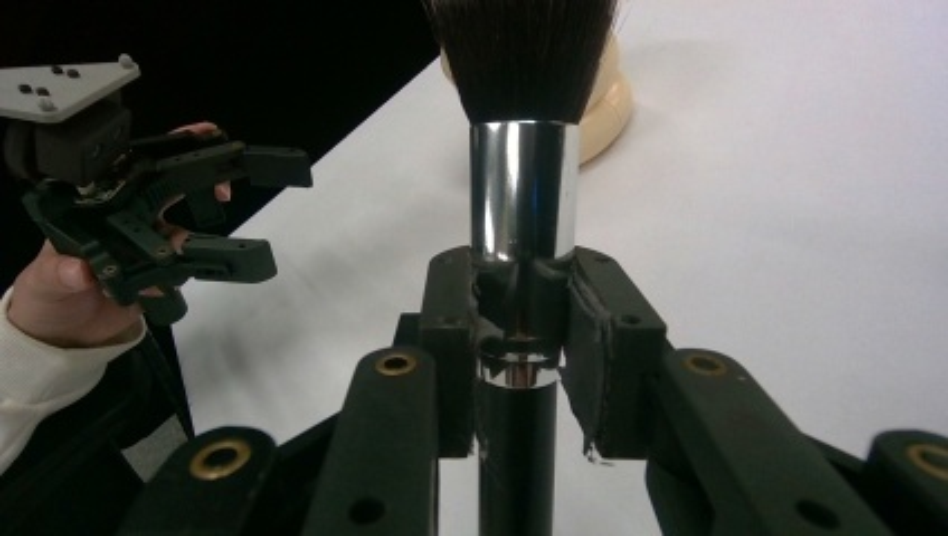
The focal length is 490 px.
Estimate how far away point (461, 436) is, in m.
0.073
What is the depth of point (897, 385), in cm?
16.5
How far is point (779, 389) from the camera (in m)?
0.181
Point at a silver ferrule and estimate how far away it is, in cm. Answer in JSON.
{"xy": [524, 150], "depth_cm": 8.5}
